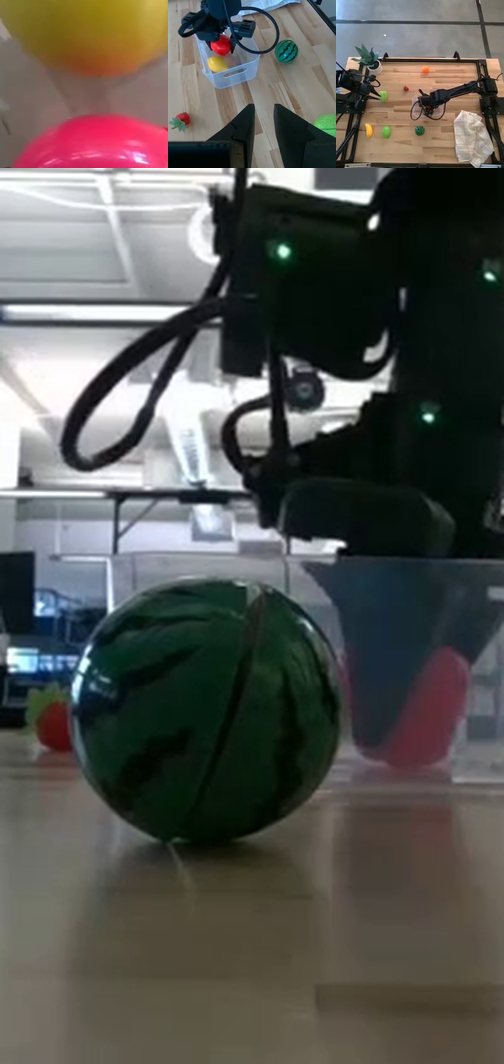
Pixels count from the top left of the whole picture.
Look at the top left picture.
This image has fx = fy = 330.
Q1. How much extra distance from the camera does the spot at pixel (65, 78) have compared with the spot at pixel (34, 33), in mm?
A1. Something like 32 millimeters.

Q2. Range to the spot at pixel (43, 100), in mm?
A2. 119 millimeters or so.

Q3. What's the spatial distance between the spot at pixel (4, 103) and the spot at pixel (11, 110), in mm?
A3. It comes to 3 millimeters.

Q4. the depth at the spot at pixel (11, 110), in mm?
A4. The depth is 118 millimeters.

Q5. Distance between the spot at pixel (84, 111) and the spot at pixel (41, 126) please
Report lengths in mm.
A5. approx 17 millimeters

Q6. how far away is the spot at pixel (84, 111) from the camera in this shot
Report lengths in mm.
A6. I'd say 120 millimeters.

Q7. Checking: how far is the spot at pixel (43, 100) from the spot at pixel (65, 78), in mm?
A7. It's about 11 millimeters.

Q8. Is the spot at pixel (41, 126) nearer than 300 millimeters to the camera or not?
A8. Yes.

